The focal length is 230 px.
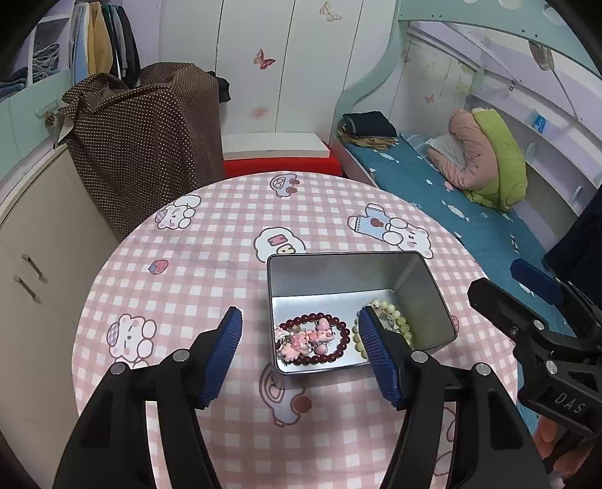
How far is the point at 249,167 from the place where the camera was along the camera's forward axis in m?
1.189

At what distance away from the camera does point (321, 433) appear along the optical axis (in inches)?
5.94

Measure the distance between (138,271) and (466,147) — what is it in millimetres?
1587

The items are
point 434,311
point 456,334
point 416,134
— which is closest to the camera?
point 456,334

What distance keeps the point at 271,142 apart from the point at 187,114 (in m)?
0.733

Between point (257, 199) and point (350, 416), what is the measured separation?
30.7cm

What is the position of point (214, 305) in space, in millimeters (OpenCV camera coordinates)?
(-90, 54, 221)

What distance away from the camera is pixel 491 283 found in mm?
93

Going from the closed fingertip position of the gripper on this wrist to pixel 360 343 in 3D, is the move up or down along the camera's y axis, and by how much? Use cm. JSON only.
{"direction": "down", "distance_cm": 5.2}

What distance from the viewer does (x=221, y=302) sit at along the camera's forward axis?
22.5cm

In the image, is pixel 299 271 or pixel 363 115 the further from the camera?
pixel 363 115

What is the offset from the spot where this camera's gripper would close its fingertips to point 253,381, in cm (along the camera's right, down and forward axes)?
(-4.2, 7.7, 4.7)

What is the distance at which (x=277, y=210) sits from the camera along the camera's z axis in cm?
33.1

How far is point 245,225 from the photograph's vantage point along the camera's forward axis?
303 mm

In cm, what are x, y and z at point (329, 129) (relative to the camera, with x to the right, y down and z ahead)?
(19.1, -85.5, 145.2)

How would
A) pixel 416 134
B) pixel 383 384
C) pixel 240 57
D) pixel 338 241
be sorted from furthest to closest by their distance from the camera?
1. pixel 416 134
2. pixel 240 57
3. pixel 338 241
4. pixel 383 384

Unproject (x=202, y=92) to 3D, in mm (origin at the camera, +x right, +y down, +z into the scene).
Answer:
(-374, -603, 666)

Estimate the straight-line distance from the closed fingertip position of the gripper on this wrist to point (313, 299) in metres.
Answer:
0.109

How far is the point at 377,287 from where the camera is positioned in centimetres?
24.8

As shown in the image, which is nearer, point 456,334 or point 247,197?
point 456,334

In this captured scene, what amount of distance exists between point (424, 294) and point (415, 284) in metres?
0.017

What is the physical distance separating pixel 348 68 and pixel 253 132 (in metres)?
0.766

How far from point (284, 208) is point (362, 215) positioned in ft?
0.395

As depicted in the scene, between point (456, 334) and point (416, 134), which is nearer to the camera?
point (456, 334)

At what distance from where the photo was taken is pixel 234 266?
0.845ft

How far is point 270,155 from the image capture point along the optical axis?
1.210m

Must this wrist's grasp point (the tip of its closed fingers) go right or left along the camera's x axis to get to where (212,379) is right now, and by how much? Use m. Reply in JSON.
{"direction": "left", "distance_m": 0.031}
